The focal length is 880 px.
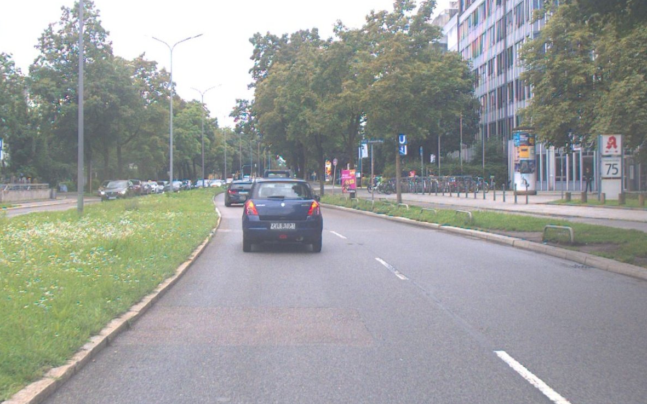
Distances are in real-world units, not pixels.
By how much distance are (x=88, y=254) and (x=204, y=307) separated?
445 centimetres

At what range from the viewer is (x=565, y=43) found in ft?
191

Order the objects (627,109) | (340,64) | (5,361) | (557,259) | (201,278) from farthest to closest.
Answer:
(340,64) → (627,109) → (557,259) → (201,278) → (5,361)

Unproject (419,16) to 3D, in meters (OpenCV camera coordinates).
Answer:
(4.22, -7.75, 38.54)

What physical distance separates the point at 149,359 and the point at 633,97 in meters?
42.1

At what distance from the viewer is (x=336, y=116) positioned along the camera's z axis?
57.0m

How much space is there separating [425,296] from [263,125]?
2698 inches

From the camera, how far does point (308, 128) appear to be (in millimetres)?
57675

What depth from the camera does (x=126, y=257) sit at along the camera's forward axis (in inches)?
573

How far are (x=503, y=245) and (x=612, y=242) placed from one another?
2.37 m

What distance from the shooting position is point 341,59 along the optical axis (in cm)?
4862

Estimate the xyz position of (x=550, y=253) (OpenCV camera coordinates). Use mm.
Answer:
(4692, 1008, 18386)

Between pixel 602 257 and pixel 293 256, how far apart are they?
5.77 m

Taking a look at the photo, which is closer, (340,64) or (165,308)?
(165,308)

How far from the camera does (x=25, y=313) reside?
27.6 ft

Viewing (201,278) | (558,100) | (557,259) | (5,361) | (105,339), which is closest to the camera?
(5,361)

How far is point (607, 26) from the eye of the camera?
18491mm

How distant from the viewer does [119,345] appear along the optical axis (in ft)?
26.7

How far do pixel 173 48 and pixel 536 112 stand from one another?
77.1 ft

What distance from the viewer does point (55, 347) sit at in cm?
695

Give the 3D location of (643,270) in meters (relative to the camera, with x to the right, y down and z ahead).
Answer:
(5.03, 1.02, 14.04)

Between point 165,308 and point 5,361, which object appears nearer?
point 5,361

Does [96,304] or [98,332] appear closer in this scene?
[98,332]
